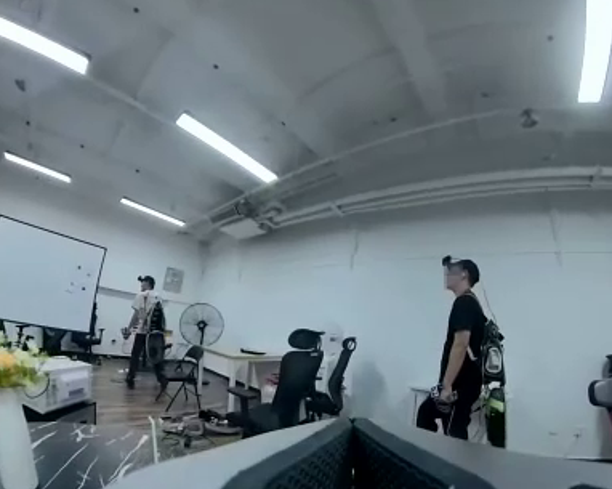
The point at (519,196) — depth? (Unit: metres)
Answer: About 2.210 metres.
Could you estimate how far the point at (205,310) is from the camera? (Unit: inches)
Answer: 169.3 inches from the camera.
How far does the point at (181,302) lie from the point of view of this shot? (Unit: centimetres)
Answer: Roughly 570.3 centimetres.
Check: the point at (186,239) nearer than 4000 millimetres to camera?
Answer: no
